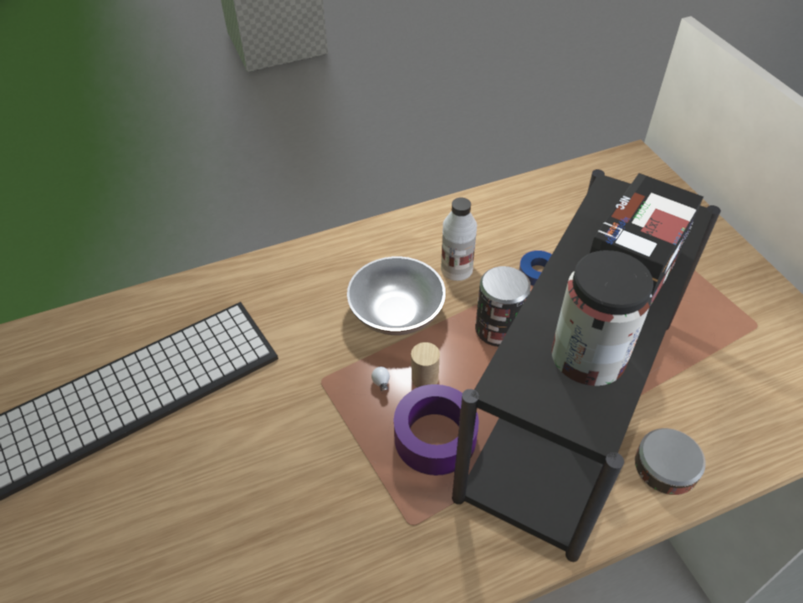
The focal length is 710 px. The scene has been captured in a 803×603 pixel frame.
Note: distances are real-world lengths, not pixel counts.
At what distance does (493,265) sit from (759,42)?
118.34 inches

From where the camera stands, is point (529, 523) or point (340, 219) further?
point (340, 219)

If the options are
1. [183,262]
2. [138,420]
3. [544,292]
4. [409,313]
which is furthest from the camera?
[183,262]

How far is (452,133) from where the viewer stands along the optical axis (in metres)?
3.019

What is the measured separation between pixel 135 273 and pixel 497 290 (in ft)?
5.996

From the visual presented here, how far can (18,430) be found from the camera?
0.995 metres

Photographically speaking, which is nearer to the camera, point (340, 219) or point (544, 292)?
point (544, 292)

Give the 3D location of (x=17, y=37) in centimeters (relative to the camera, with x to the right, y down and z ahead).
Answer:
(-191.5, -131.8, 356.8)

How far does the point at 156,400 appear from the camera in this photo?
1.025 metres

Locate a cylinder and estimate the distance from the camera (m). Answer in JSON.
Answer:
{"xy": [425, 364], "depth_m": 1.007}

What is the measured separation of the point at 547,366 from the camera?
779mm

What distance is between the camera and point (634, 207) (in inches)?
31.85

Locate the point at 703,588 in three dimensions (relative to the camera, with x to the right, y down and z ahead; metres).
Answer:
(0.753, 0.714, 1.780)

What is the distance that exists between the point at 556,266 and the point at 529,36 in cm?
297.2

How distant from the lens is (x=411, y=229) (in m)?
1.276

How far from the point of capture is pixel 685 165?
4.507 ft

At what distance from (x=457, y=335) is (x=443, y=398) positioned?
15.5cm

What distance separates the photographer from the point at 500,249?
4.069ft

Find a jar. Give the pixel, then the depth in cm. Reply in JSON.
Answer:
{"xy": [601, 316], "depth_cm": 67.6}
